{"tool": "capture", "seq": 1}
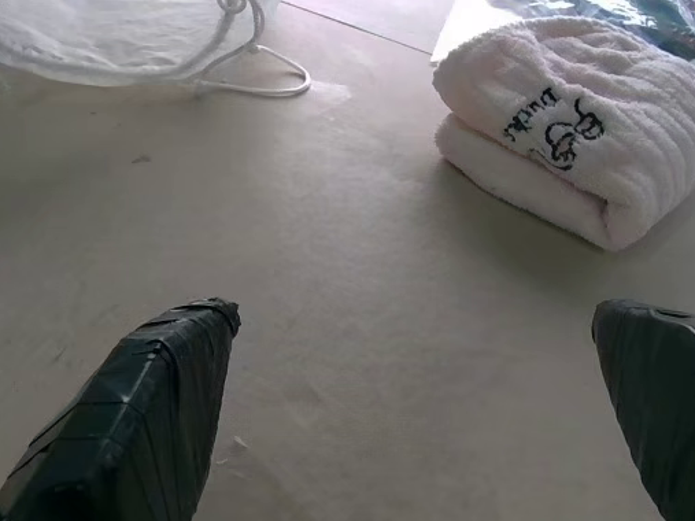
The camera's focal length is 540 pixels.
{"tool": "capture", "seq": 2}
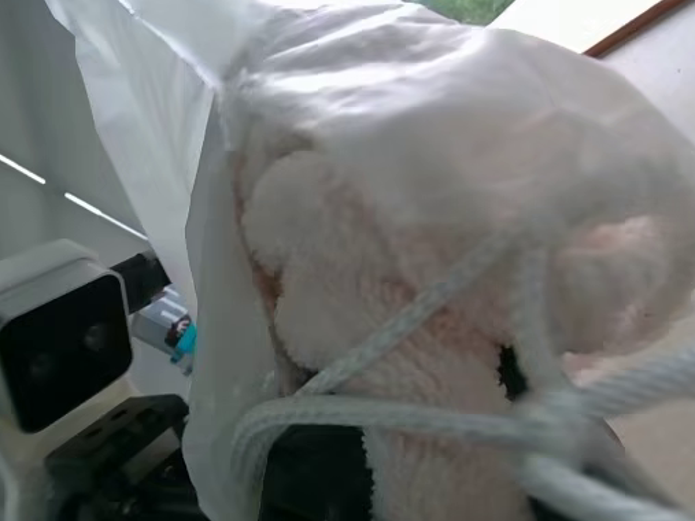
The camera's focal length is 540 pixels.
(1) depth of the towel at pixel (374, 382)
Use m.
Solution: 0.064
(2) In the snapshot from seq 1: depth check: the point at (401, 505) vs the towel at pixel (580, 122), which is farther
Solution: towel at pixel (580, 122)
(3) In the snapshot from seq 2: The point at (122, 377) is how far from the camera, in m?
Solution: 0.181
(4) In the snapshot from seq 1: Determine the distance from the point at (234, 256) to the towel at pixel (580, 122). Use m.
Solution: 0.154
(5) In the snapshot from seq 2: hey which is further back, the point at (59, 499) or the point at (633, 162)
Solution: point at (59, 499)
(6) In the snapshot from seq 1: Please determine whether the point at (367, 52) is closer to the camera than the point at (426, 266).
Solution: No.
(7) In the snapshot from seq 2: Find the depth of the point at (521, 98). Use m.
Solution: 0.075
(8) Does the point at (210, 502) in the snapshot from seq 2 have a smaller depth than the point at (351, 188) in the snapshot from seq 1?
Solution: Yes.
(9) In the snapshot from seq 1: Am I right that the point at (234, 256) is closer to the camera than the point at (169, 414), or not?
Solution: No.
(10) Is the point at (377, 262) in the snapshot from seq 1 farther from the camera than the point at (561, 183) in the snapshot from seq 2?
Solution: Yes.
